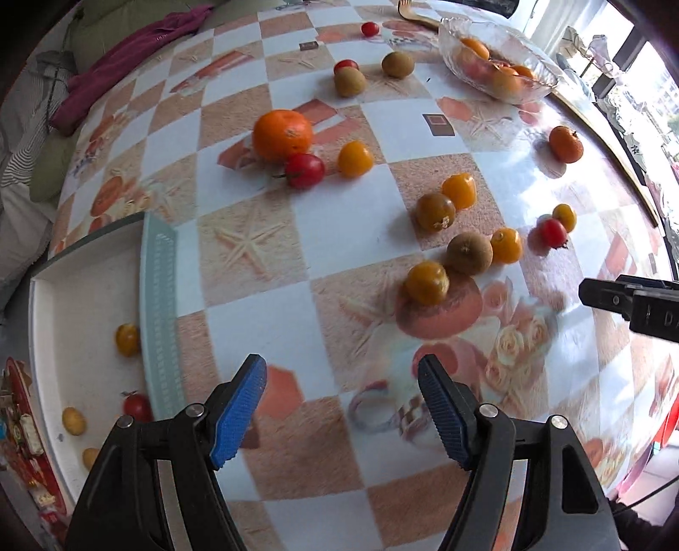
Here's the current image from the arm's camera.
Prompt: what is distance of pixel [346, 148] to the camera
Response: around 5.4 inches

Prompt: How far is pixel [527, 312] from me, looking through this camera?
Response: around 5.3 inches

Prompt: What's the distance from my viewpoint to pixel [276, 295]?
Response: around 5.6 inches

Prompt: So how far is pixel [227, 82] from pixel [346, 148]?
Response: around 6.9 inches

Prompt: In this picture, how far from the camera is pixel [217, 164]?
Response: around 6.3 inches

